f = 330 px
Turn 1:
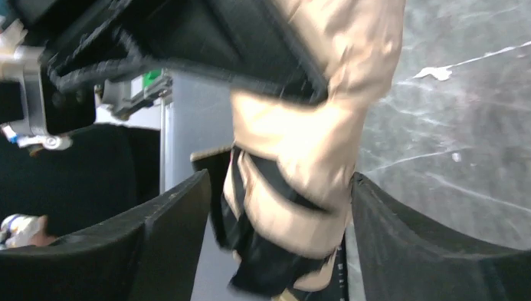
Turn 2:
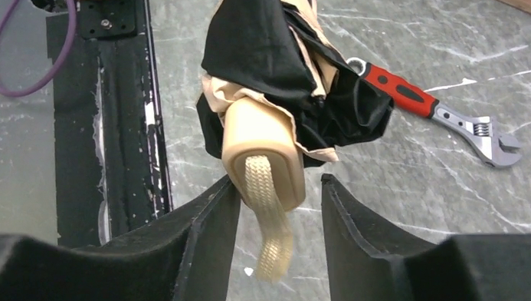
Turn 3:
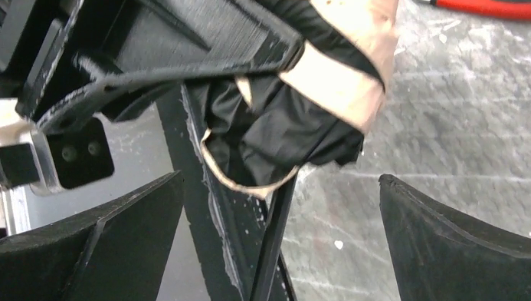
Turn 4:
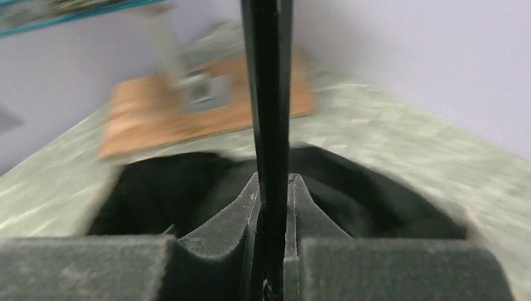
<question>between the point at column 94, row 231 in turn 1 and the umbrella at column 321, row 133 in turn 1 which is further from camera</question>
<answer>umbrella at column 321, row 133 in turn 1</answer>
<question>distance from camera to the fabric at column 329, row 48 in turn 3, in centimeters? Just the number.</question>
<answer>11.3</answer>
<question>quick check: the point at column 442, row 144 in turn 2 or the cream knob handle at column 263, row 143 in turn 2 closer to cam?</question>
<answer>cream knob handle at column 263, row 143 in turn 2</answer>
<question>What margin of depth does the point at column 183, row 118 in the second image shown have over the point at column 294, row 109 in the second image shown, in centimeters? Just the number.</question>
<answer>31.0</answer>
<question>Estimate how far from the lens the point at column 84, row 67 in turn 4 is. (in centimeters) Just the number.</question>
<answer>77.3</answer>
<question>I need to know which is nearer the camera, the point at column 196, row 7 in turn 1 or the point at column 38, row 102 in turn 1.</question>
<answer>point at column 196, row 7 in turn 1</answer>
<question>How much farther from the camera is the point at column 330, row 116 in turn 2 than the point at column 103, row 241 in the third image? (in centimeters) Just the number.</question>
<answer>4.1</answer>
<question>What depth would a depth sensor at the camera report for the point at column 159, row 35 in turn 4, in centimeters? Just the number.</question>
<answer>59.7</answer>
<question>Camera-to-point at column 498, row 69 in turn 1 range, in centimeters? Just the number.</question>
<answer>26.0</answer>
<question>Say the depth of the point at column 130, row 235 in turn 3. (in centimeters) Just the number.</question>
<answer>10.7</answer>
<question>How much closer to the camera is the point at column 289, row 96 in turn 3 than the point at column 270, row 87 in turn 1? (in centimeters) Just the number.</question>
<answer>2.3</answer>
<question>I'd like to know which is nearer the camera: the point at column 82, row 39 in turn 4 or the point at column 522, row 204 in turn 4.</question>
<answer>point at column 522, row 204 in turn 4</answer>
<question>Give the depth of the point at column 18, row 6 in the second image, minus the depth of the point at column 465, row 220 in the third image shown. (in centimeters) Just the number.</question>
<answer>38.5</answer>
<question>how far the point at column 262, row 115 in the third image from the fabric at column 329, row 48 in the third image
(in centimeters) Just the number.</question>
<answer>3.3</answer>
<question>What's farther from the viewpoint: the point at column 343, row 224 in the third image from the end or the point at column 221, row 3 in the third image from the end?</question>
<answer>point at column 221, row 3 in the third image from the end</answer>
